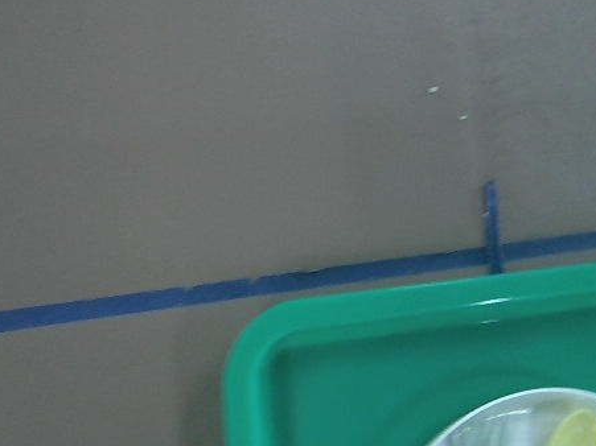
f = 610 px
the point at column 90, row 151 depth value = 303 mm
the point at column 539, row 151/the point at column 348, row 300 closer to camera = the point at column 348, row 300
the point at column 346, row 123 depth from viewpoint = 335 mm
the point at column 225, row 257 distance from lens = 313 mm
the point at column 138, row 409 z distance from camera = 297 mm
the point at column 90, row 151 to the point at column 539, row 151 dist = 249 mm
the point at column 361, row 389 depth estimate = 322 mm
